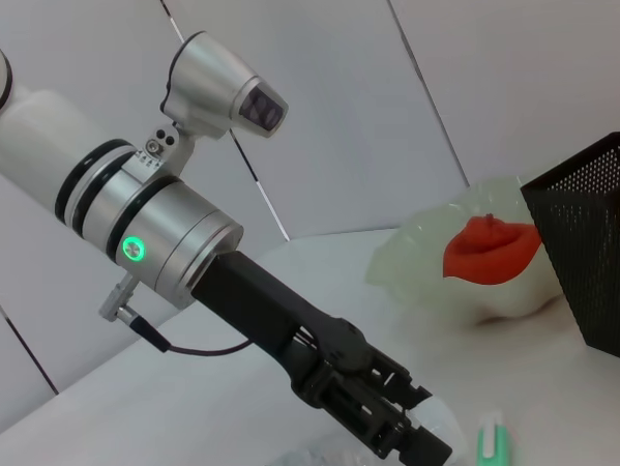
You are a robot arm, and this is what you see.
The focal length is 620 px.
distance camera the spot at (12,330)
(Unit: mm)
Somewhere near 836 mm.
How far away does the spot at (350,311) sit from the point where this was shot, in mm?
Around 623 mm.
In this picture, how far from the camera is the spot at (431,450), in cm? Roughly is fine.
That's 31 cm.
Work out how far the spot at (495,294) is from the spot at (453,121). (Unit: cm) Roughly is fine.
Roughly 28 cm in a straight line.
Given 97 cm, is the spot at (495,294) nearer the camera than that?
Yes.
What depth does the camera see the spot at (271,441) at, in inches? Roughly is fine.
About 18 in from the camera.
